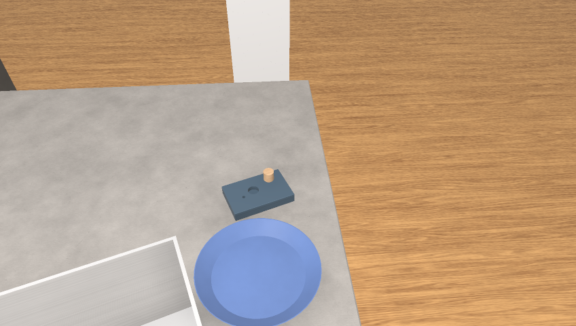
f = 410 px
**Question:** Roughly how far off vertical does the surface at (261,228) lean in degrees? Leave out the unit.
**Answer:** 51

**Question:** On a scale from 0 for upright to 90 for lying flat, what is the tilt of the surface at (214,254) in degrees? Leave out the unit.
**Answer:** 53

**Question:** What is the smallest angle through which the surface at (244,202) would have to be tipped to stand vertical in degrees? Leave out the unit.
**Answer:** 90

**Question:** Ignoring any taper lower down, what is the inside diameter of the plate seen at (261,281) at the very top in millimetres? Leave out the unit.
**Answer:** 163

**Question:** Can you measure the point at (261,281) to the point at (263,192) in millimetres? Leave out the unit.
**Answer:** 149

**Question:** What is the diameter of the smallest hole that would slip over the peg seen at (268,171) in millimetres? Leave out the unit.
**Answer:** 17

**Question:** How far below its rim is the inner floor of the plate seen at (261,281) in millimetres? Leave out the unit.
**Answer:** 16

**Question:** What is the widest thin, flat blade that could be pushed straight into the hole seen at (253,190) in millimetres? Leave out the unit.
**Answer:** 17

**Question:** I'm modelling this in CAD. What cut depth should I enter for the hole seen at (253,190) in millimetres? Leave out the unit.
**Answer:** 7

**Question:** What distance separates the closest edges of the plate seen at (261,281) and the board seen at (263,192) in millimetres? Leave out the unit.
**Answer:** 20

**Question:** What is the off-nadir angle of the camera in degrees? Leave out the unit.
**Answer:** 48

